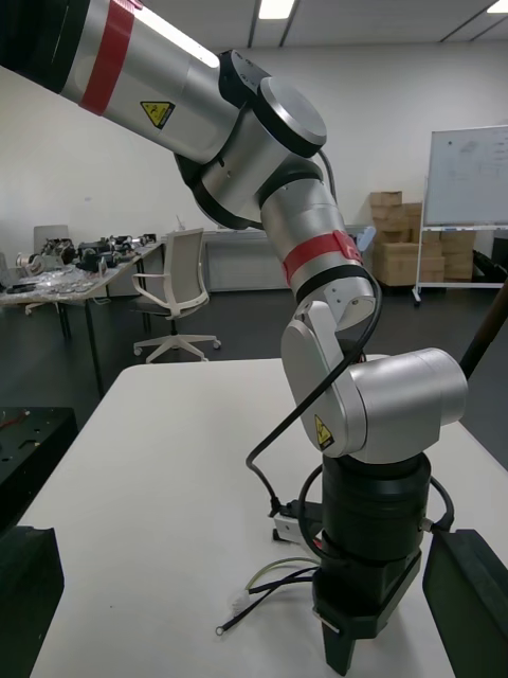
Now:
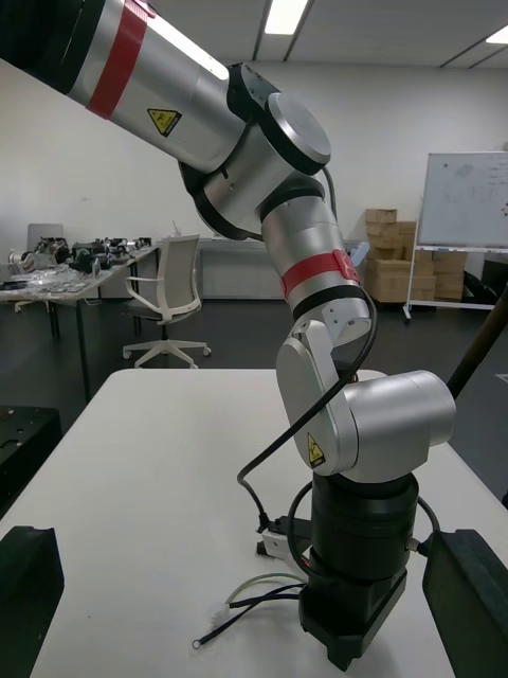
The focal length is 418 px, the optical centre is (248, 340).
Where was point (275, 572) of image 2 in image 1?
[292, 557]
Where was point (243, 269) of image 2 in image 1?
[249, 260]
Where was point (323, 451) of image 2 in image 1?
[331, 432]
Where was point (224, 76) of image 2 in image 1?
[215, 64]
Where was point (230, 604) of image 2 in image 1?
[249, 590]
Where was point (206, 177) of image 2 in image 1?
[203, 167]
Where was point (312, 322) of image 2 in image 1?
[315, 302]
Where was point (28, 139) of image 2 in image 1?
[28, 142]
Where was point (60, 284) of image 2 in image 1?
[68, 284]
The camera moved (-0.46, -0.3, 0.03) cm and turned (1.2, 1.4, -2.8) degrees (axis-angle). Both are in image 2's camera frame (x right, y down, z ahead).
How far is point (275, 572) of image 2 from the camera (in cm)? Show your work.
In image 1: (292, 557)
Lens distortion: small
Without the rotation = (292, 557) rotated by (-1.2, -1.4, 2.8) degrees = (271, 569)
Shift in x = 271 - 275 = -4 px, too small to triangulate
Depth: about 49.9 cm
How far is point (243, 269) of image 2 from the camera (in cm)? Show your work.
In image 1: (249, 260)
Lens distortion: small
Without the rotation = (249, 260) rotated by (-1.2, -1.4, 2.8) degrees = (242, 269)
Shift in x = 242 - 243 = -1 px, too small to triangulate
Depth: about 505.9 cm
